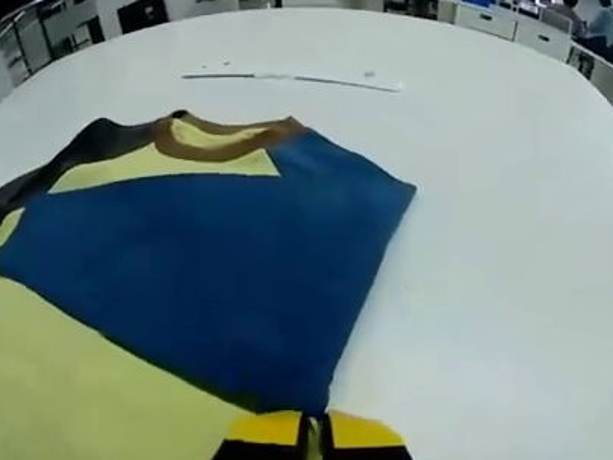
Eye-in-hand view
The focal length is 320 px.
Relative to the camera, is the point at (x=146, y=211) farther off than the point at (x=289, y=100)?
no

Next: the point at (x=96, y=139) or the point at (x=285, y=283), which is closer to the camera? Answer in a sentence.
That's the point at (x=285, y=283).

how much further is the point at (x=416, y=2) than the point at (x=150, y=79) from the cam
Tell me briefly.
Around 312.4 cm, I think.

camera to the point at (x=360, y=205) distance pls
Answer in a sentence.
I'd estimate 18.1 cm.

